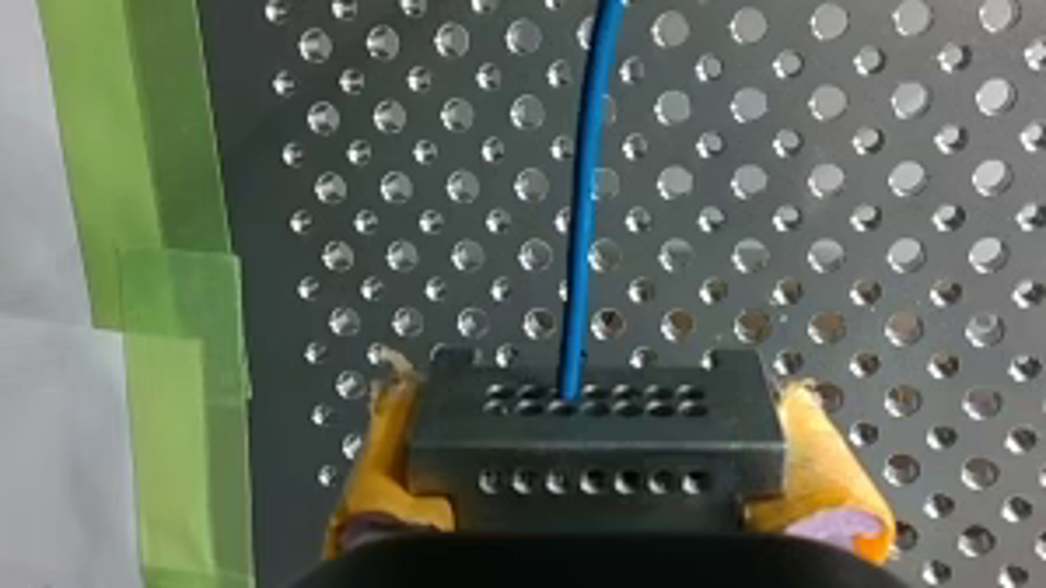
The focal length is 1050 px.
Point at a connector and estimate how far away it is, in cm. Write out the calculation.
Location: (596, 414)
Opposite edges: (411, 441), (781, 441)
Apparent size = 781 − 411 = 370 px
True size ≈ 4.0 cm
Distance = focal length × true size ÷ apparent size = 1050 × 4.0 ÷ 370 = 11.4 cm
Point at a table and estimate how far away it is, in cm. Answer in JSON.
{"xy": [967, 183], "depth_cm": 26.9}
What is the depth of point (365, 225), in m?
0.307
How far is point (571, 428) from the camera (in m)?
0.116
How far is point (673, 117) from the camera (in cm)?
28.0
